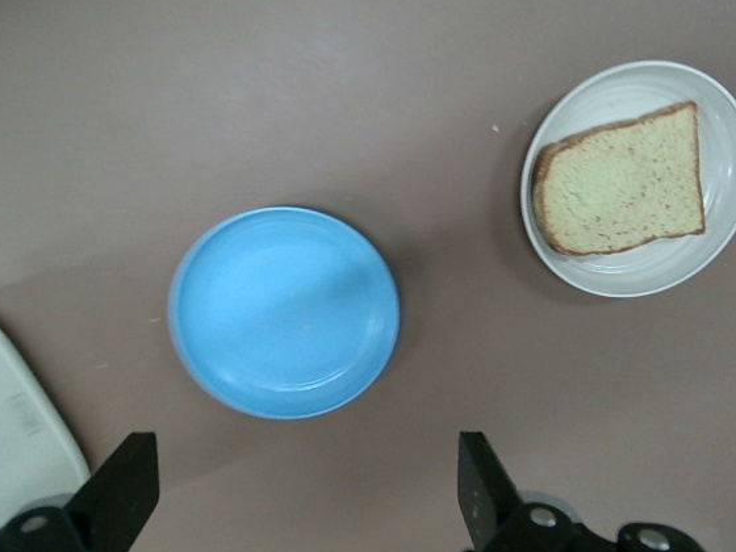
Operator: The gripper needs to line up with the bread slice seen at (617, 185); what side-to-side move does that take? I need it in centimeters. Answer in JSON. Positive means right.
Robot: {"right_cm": 24.6}
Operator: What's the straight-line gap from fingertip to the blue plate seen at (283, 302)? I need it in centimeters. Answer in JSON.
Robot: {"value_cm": 30.5}
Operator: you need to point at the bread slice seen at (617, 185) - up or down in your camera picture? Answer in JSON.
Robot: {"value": "up"}
